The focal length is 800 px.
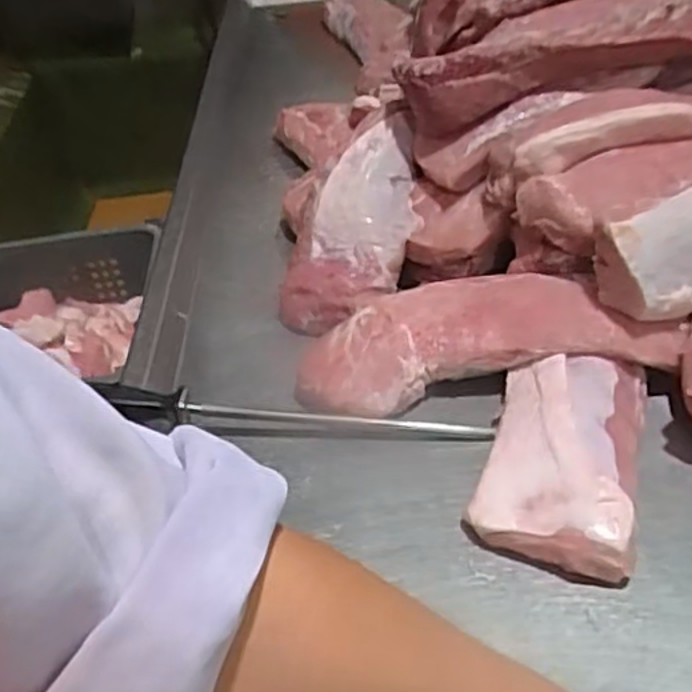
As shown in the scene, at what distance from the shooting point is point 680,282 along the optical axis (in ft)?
2.472

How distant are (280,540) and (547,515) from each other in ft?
1.166

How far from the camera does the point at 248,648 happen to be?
1.042ft

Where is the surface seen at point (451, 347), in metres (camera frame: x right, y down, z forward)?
(0.102, 0.001, 0.787)

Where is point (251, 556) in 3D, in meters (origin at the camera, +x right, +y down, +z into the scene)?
(-0.035, 0.077, 0.298)

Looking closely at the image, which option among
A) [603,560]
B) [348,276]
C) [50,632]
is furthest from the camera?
[348,276]

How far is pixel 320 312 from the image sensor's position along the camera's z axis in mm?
867

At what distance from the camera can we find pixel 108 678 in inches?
11.45

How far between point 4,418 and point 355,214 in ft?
2.147

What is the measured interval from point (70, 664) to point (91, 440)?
8.1 cm

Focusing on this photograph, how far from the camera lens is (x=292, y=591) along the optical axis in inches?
13.06

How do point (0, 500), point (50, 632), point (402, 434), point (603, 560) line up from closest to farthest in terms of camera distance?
point (0, 500) < point (50, 632) < point (603, 560) < point (402, 434)

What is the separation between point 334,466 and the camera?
743 millimetres

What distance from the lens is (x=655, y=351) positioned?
77.6 centimetres

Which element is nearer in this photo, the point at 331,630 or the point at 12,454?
the point at 12,454

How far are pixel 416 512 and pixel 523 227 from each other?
1.054 ft

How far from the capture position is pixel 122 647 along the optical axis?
11.40 inches

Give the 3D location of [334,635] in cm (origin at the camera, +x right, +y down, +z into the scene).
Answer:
(-0.5, 11.9, 33.5)

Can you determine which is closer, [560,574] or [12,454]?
[12,454]

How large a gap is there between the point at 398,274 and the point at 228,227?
30.9 cm

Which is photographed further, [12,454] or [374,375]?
[374,375]

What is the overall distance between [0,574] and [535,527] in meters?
0.465

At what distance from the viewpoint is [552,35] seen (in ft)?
2.841
